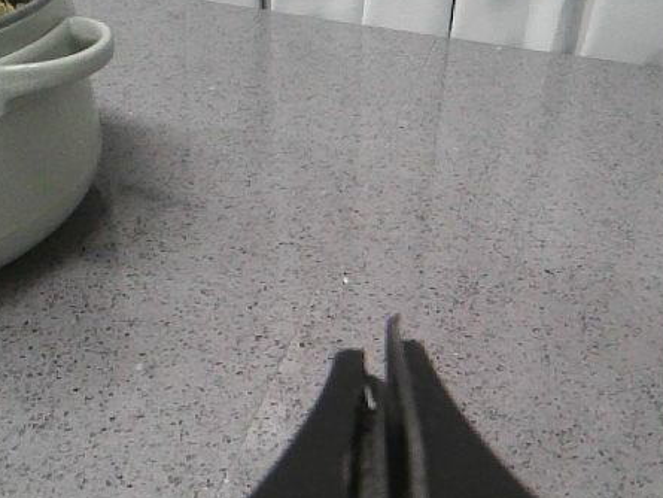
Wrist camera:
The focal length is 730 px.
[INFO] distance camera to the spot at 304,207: 0.465 m.
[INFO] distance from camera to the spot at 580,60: 0.688 m.
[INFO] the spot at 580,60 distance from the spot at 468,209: 0.306 m.
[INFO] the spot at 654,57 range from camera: 0.681 m.
